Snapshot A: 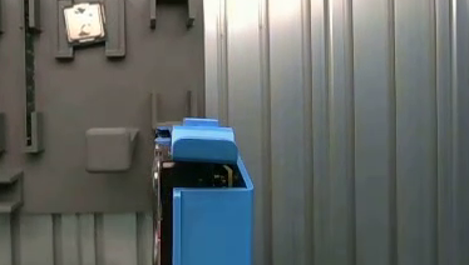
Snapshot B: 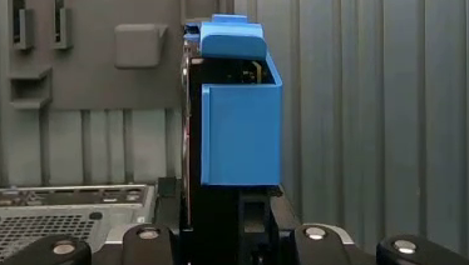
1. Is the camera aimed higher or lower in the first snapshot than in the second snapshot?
higher
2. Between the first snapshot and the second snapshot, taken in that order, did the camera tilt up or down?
down
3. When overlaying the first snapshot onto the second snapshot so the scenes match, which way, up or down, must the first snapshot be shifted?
up
